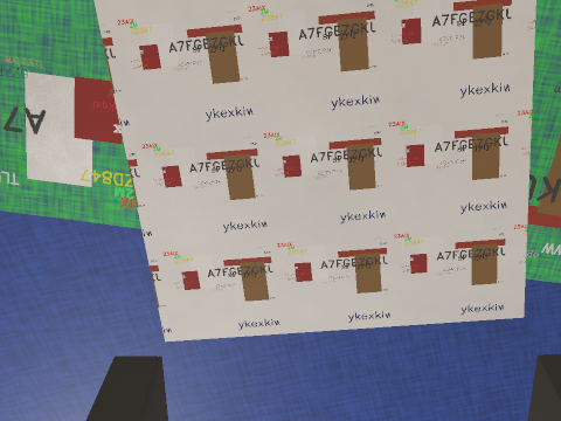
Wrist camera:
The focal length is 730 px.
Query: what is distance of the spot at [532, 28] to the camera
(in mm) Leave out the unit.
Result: 353
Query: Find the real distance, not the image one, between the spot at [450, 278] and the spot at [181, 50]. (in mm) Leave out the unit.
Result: 193
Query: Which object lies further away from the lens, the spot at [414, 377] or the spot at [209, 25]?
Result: spot at [414, 377]
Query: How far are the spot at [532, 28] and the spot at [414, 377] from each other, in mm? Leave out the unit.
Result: 213
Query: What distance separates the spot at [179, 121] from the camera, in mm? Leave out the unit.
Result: 379
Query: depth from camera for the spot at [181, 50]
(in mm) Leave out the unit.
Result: 364
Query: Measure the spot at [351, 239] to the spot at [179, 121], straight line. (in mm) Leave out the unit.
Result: 113
